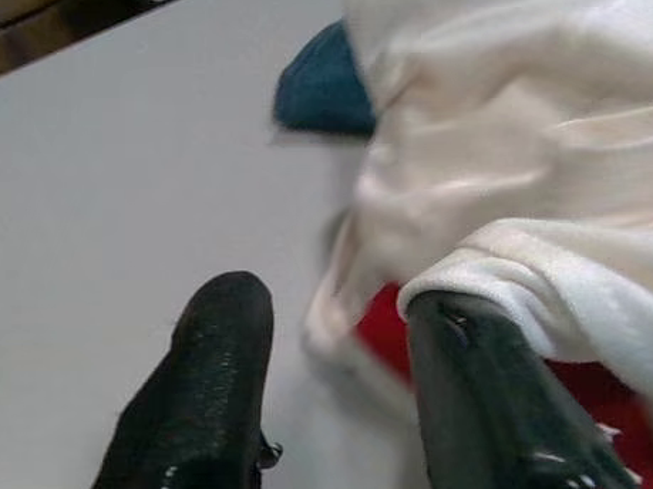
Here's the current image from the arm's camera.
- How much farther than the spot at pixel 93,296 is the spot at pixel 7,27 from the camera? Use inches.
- by 28.3 inches
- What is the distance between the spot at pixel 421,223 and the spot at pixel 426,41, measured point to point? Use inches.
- Roughly 2.5 inches.
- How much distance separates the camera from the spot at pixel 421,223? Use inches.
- Roughly 7.0 inches.
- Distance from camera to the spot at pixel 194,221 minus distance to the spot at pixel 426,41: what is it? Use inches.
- 4.7 inches.
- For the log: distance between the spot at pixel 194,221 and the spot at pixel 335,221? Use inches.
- My estimate is 3.1 inches.
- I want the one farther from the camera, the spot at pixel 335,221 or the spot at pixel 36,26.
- My answer is the spot at pixel 36,26.
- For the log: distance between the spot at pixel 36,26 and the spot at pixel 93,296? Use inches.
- Best guess: 37.1 inches.
